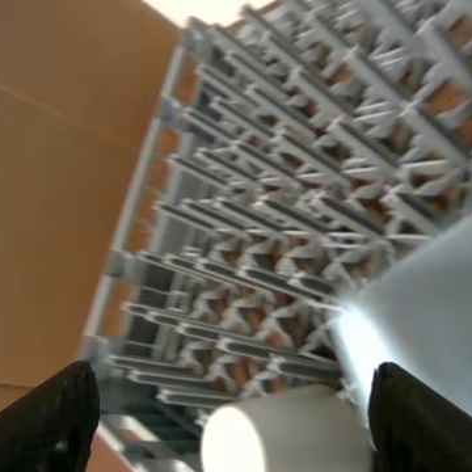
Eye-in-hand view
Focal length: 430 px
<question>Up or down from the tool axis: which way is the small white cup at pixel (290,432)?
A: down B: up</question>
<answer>A</answer>
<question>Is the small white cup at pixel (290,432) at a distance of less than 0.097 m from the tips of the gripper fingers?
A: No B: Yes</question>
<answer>A</answer>
